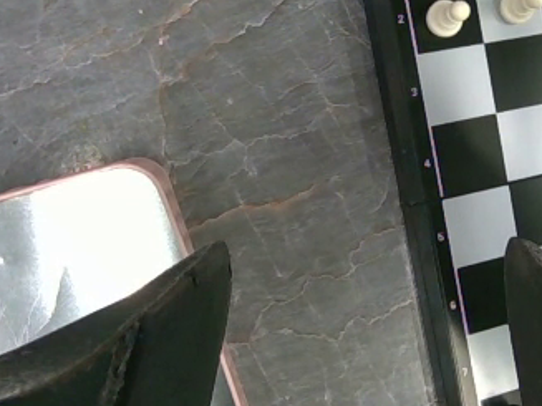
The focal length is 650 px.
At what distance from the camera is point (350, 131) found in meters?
0.29

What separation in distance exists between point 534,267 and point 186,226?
0.19m

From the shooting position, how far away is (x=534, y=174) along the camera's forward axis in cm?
28.2

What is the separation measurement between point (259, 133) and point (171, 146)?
0.04 m

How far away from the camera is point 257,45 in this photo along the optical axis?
0.924 feet

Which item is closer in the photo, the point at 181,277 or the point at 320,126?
the point at 181,277

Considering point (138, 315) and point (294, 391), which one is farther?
point (294, 391)

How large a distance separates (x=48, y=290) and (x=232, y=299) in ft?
0.24

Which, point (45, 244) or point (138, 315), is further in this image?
point (45, 244)

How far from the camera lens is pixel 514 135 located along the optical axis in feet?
0.92

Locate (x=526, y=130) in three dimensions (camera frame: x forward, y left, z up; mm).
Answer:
(280, -115, 33)

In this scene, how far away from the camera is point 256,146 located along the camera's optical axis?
286 mm

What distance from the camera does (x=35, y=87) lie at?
275mm

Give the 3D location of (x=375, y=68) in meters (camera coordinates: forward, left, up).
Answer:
(0.287, -0.047, 0.060)

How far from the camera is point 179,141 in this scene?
0.926 feet

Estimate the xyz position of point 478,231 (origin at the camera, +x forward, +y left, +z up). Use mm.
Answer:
(282, -93, -13)

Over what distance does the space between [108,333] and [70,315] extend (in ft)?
0.64

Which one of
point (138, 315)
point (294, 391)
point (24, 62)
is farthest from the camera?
point (294, 391)

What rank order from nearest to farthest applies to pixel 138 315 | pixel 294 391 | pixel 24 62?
pixel 138 315, pixel 24 62, pixel 294 391

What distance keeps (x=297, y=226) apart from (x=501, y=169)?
0.10 m

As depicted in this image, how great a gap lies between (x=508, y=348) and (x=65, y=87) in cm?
22.3

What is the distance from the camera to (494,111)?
0.28 metres

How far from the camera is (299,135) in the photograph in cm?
28.7
